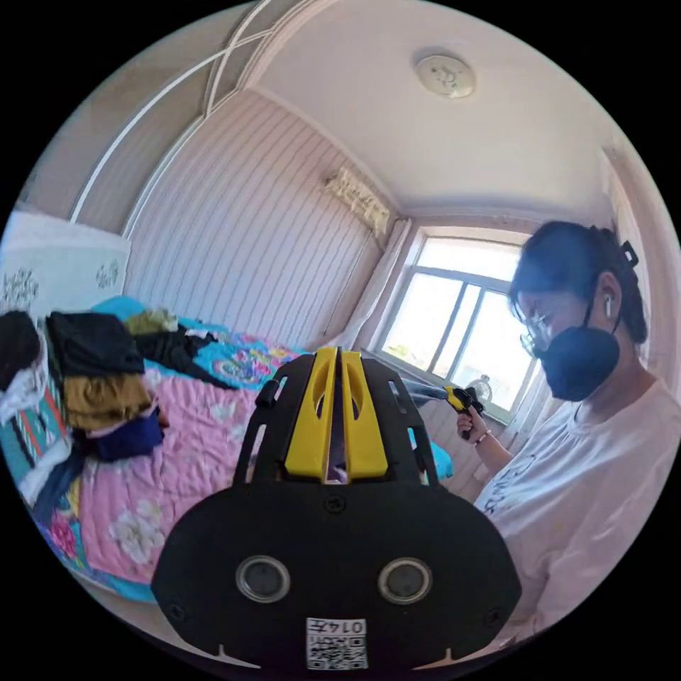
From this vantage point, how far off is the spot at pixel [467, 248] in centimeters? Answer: 270 cm
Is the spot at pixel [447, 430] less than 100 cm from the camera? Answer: Nope
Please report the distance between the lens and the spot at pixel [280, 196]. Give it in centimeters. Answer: 212 cm
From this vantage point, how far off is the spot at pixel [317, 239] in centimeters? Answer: 270 cm
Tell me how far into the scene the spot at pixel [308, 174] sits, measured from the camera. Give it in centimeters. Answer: 215 cm
